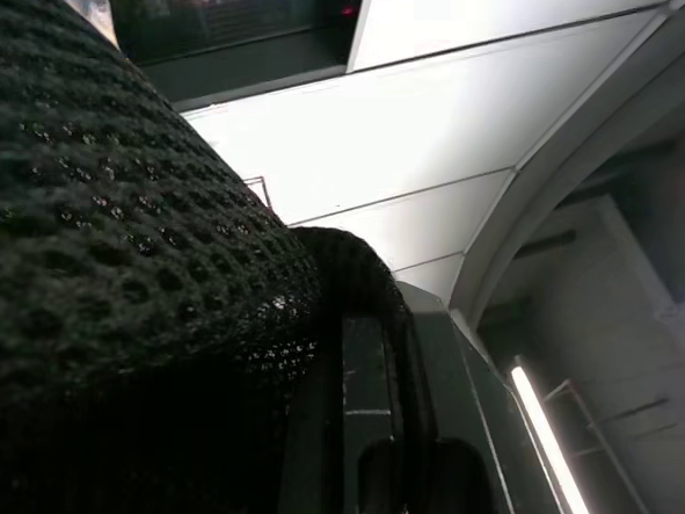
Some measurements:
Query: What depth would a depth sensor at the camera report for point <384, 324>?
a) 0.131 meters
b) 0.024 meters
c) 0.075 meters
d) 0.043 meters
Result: c
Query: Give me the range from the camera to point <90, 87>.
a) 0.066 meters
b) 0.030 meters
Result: a
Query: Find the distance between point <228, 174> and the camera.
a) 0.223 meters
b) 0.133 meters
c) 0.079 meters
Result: c
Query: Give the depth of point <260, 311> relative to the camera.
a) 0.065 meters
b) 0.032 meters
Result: a
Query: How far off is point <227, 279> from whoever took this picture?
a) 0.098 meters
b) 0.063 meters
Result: b
